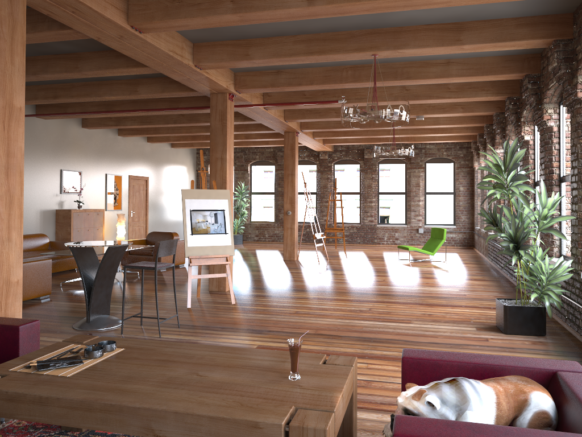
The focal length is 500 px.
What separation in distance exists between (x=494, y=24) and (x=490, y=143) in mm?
6222

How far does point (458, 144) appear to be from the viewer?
15721mm

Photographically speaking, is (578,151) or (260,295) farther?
(260,295)

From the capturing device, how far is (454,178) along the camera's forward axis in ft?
52.2

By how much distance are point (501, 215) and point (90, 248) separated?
15.3 ft

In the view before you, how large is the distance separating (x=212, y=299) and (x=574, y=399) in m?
5.67

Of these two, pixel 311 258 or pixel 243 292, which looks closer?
pixel 243 292

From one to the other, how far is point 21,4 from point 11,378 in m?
2.78

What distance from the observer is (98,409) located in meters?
2.09

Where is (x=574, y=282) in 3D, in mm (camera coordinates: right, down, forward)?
(3023, 930, 5372)

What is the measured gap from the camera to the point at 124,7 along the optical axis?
16.1 ft

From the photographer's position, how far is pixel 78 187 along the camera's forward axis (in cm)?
1173

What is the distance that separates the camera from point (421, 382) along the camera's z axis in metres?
2.54

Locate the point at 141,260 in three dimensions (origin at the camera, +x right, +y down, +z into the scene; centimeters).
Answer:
(-308, 134, 1040)

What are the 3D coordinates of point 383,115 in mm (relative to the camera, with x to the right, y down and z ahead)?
(1014, -871, 5529)

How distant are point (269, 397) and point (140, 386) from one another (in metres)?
0.60

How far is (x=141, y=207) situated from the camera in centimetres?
1446

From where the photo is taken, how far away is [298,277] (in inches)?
365

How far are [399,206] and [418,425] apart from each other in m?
14.9

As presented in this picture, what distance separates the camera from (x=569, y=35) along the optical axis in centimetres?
529

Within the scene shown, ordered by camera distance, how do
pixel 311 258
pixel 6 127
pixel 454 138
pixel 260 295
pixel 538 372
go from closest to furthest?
pixel 538 372 < pixel 6 127 < pixel 260 295 < pixel 311 258 < pixel 454 138

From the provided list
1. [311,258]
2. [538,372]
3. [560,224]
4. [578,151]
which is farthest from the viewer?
[311,258]

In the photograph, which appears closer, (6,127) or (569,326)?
(6,127)
